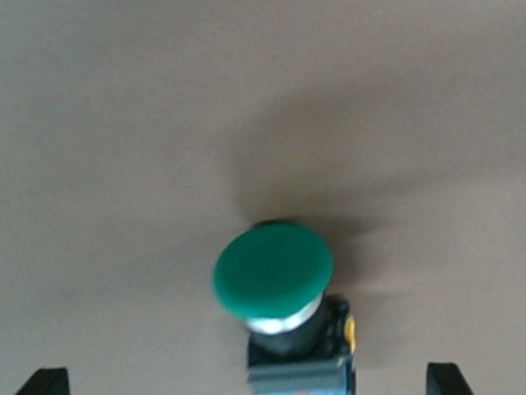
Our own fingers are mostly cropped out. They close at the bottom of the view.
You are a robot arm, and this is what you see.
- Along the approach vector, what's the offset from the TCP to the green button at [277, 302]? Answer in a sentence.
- Looking down the gripper's axis, the fingertips are behind the green button at [277, 302] by 2.2 cm.
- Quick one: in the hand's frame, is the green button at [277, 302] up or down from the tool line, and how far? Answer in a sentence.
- In the gripper's frame, the green button at [277, 302] sits relative to its pointing line, up or down, at 1.4 cm up.
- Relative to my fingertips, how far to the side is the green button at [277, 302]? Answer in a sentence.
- Measured left/right from the fingertips, the green button at [277, 302] sits 0.7 cm to the right.
